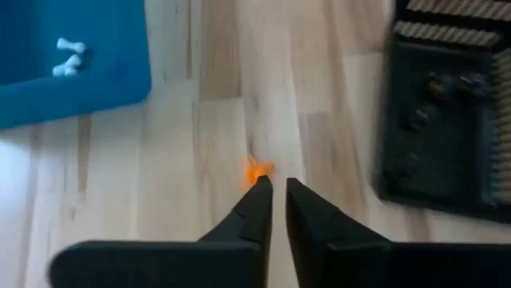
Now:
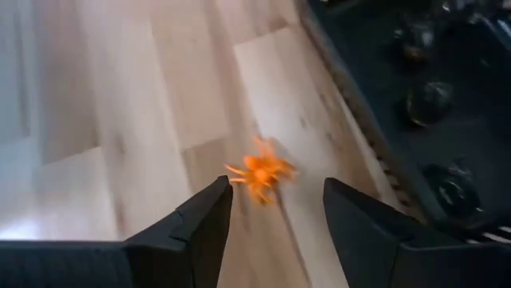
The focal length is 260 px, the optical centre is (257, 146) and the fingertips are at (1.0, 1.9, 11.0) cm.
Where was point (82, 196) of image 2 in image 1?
[226, 127]
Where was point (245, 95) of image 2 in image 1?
[346, 92]
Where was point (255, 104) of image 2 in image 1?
[352, 100]
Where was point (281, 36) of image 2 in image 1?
[376, 58]
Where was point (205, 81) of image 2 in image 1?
[320, 74]
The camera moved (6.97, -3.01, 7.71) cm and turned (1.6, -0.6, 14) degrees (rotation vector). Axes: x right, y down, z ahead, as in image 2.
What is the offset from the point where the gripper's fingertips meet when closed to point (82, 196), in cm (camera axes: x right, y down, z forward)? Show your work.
Match in image 1: (226, 127)
Lens distortion: small
Without the rotation = (226, 127) rotated by (-1.6, 0.6, -14) degrees = (226, 142)
Parallax in x = 226 - 82 = 144 px
Pixels from centre = 226 - 257 = -31 px
Depth = (focal length · move right - pixels from centre · move ahead) / parallax = (260 · 6.97 - (-31) · 7.71) / 144 = (1812.2 - (-239.01)) / 144 = 2051.21 / 144 = 14.2 cm
Right of the camera ≈ -9.7 cm
Down from the camera ≈ 2.8 cm
From the fingertips = (right, down, depth) - fingertips = (-9.7, 2.8, 14.2) - (1.0, 1.9, 11.0) = (-10.7, 0.9, 3.2) cm
If I closed now, would that point be between the fingertips? no
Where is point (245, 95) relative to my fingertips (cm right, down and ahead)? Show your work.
Match in image 1: (346, 92)
Lens distortion: small
Without the rotation = (346, 92) rotated by (-1.6, 0.6, -14) degrees = (334, 79)
Parallax in x = 334 - 245 = 89 px
Pixels from centre = 334 - 257 = 77 px
Depth = (focal length · move right - pixels from centre · move ahead) / parallax = (260 · 6.97 - 77 · 7.71) / 89 = (1812.2 - 593.67) / 89 = 1218.53 / 89 = 13.7 cm
Right of the camera = (x - centre x) · depth / focal length = (245 - 257) · 13.7 / 260 = -0.6 cm
Down from the camera = (y - centre y) · depth / focal length = (95 - 146) · 13.7 / 260 = -2.7 cm
From the fingertips = (right, down, depth) - fingertips = (-0.6, -2.7, 13.7) - (1.0, 1.9, 11.0) = (-1.6, -4.6, 2.7) cm
If I closed now, would that point be between the fingertips? no
